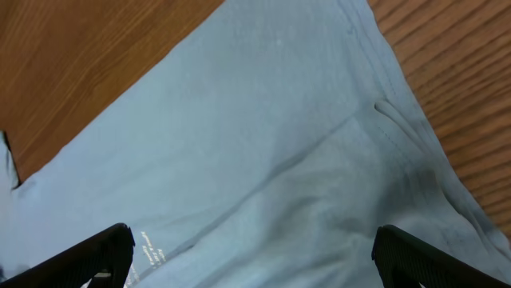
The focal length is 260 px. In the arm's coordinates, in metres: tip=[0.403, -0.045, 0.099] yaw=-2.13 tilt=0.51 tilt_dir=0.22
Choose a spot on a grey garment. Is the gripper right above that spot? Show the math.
Grey garment: pixel (263, 152)
Spot straight below the gripper: (306, 180)
Offset right in the image ~ -0.033 m
Offset up in the image ~ 0.019 m
Image right, in the arm's axes = (cos(yaw), sin(yaw)) = (cos(-2.13), sin(-2.13)) = (-0.531, -0.848)
Image up, in the arm's axes = (-sin(yaw), cos(yaw)) = (0.848, -0.531)
Move = offset right * image right + offset up * image up = -0.033 * (-0.531, -0.848) + 0.019 * (0.848, -0.531) = (0.034, 0.018) m
New position = tip + move = (0.403, -0.045) + (0.034, 0.018) = (0.437, -0.027) m
Length of the move = sqrt(0.034**2 + 0.018**2) = 0.038 m
Lined up (within 0.02 m)? 0.038 >= 0.02, so no
